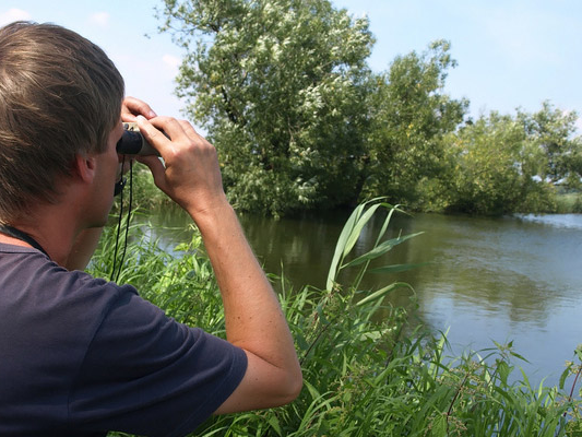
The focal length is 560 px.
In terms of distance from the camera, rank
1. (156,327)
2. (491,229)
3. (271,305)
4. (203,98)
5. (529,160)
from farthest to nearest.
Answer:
(529,160) > (491,229) > (203,98) > (271,305) > (156,327)

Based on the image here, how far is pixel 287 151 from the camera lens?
604 inches

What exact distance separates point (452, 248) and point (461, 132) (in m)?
17.1

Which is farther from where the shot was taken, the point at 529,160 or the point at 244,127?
the point at 529,160

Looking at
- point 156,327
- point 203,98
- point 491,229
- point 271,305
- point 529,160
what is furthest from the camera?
point 529,160

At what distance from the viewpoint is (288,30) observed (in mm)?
14112

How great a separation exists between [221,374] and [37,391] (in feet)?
0.95

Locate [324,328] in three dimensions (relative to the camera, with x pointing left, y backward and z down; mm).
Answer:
(-159, -2638, 519)

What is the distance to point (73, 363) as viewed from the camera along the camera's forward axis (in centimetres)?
83

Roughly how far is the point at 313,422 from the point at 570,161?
3822 cm

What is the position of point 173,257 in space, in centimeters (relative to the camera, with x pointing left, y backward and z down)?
(98, -456, 32)

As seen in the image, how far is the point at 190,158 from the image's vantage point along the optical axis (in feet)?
3.79

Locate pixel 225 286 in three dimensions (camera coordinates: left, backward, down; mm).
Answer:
(132, -1109, 137)

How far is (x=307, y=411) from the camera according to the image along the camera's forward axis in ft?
7.74

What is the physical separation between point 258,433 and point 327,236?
11517 millimetres

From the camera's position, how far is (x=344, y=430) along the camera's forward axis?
2222 mm

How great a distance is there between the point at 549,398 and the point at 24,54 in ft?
11.4

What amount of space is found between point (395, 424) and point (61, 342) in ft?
6.40

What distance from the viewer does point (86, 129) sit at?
101 centimetres

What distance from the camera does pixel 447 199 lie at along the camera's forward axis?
26.0 m

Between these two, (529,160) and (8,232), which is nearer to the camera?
(8,232)

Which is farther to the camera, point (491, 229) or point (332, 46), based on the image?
point (491, 229)

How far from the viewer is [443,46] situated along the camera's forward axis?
22.0 meters
